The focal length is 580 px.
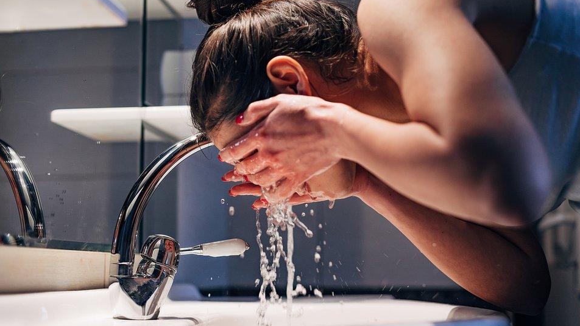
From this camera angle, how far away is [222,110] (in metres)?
0.59

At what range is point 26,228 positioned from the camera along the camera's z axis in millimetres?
599

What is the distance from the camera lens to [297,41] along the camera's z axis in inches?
23.0

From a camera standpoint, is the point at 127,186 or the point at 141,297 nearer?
the point at 141,297

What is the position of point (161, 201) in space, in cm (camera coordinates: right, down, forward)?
(-25, 7, 113)

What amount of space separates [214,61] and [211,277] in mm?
607

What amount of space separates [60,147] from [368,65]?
1.25ft

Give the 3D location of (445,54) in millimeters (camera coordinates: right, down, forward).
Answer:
(106, -74, 393)

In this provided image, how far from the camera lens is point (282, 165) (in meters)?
0.57

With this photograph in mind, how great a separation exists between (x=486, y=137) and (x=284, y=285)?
0.77 meters

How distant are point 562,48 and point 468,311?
1.11ft

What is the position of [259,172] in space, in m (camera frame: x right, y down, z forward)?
(-0.03, 0.01, 0.61)

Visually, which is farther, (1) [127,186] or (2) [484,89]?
(1) [127,186]

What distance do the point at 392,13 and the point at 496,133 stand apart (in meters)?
0.13

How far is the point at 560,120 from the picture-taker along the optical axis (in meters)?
0.37

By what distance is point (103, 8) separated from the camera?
0.84 meters

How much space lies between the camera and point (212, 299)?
1.06 metres

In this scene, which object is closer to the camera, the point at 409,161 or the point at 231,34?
the point at 409,161

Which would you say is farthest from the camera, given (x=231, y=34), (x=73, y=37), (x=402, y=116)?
(x=73, y=37)

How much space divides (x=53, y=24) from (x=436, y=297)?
0.77 metres

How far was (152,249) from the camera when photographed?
0.69 m

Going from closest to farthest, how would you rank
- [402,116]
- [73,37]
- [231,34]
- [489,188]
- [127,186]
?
[489,188] < [402,116] < [231,34] < [73,37] < [127,186]

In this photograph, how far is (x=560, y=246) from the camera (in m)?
0.38
